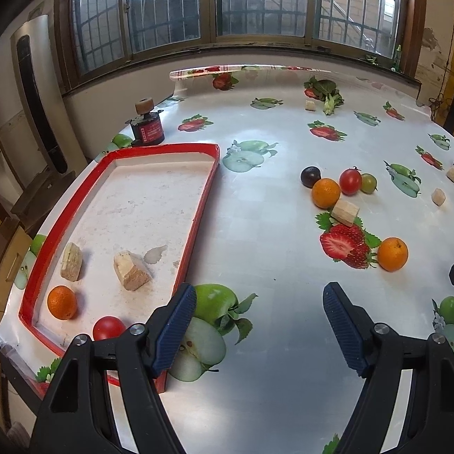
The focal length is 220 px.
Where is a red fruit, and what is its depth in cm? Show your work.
Location: (336, 244)
Opposite edges: (323, 233), (348, 254)
Size in pixels = sqrt((348 - 323)^2 + (254 - 233)^2) = 33 px
Physical size: about 3.4 cm
Depth = focal length * physical size / size in pixels = 220 * 3.4 / 33 = 22.7 cm
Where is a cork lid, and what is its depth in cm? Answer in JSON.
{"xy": [144, 106], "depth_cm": 28.7}
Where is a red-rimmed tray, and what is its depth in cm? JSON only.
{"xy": [143, 199], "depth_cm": 25.1}
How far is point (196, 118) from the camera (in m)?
0.42
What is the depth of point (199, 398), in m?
0.12
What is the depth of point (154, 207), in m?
0.24
